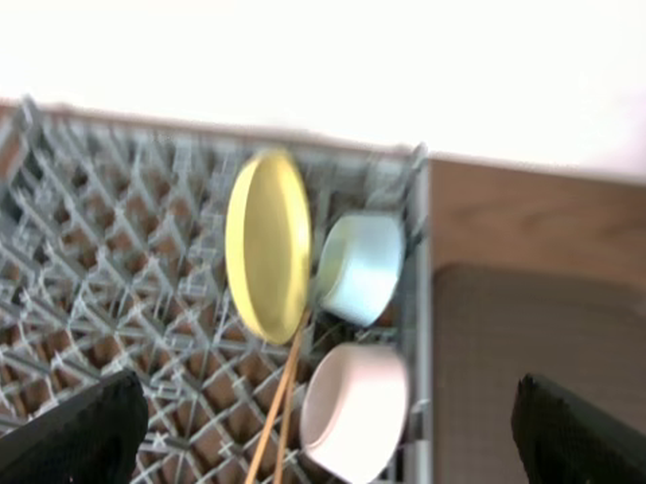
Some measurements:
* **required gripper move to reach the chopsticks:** left: 5cm, down: 26cm, forward: 25cm
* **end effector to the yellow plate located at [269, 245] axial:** 32cm
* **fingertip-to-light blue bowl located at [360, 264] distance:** 31cm
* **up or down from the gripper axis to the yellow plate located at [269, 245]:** down
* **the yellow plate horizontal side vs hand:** left
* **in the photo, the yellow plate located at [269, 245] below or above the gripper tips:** above
